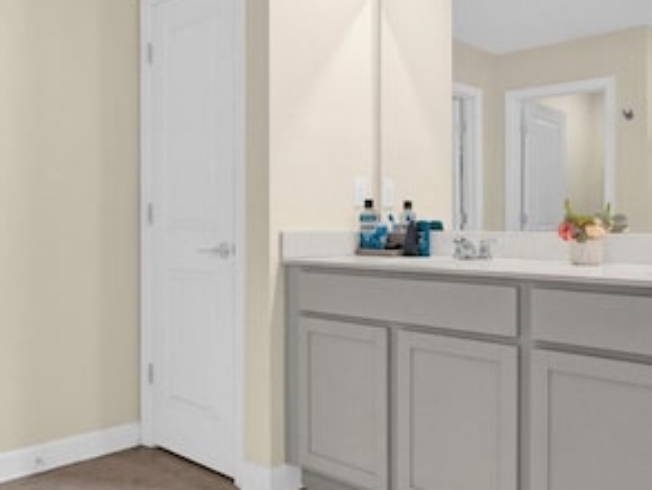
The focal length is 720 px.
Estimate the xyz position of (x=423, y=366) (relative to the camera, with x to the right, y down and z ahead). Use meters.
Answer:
(0.32, 0.40, 2.38)

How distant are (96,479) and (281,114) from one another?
1684mm

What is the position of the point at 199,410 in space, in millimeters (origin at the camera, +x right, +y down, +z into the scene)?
(-557, 720, 3148)

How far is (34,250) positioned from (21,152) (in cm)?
42

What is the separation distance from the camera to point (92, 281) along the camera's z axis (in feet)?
10.7

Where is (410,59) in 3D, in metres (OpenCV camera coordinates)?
(0.36, -0.80, 3.04)

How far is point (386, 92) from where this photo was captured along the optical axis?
3.12m

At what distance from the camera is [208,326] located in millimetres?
3085

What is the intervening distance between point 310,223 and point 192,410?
101 cm

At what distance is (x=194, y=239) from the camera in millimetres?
3141

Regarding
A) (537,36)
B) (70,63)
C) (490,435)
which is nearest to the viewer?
(490,435)

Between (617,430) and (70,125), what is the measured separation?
2.50 meters

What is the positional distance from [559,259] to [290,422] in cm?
120

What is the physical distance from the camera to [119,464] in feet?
10.4

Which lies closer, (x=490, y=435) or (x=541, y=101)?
(x=490, y=435)

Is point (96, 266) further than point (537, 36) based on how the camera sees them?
Yes

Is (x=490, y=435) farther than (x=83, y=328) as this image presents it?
No

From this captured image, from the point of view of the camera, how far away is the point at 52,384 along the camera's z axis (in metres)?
3.13

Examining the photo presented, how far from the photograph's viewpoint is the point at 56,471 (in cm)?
309

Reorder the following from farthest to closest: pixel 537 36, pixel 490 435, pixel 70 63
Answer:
pixel 70 63
pixel 537 36
pixel 490 435

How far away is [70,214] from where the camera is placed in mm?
3175

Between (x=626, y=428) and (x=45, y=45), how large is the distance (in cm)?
267

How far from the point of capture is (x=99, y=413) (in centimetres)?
330
